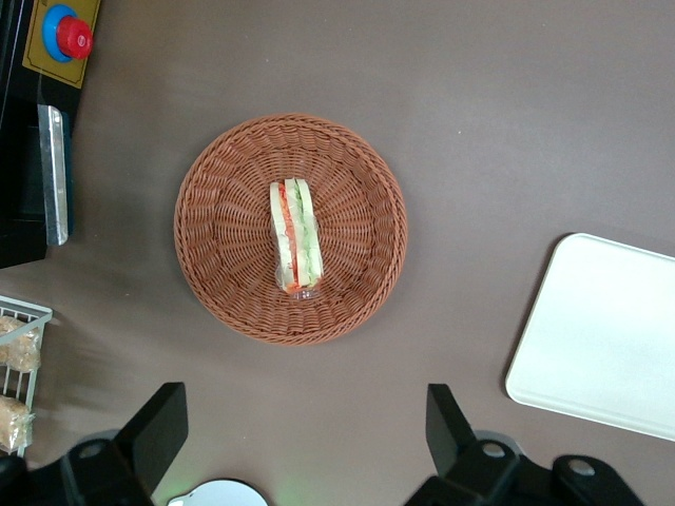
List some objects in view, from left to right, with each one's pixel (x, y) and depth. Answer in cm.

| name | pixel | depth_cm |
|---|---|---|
| white wire rack | [18, 385] | 58.3 |
| plastic wrapped bread | [22, 354] | 54.9 |
| black toaster oven | [45, 46] | 43.7 |
| brown wicker basket | [224, 242] | 56.0 |
| wrapped sandwich | [294, 225] | 50.2 |
| white tray | [597, 343] | 59.2 |

